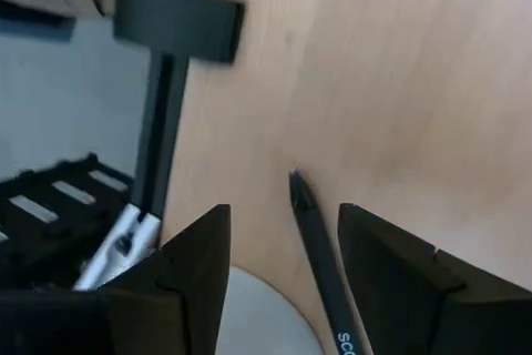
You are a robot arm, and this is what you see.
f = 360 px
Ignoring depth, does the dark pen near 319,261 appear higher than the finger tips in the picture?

no

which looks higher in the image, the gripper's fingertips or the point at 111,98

the point at 111,98

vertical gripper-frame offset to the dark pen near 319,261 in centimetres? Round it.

3 centimetres down

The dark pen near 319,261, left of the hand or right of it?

right

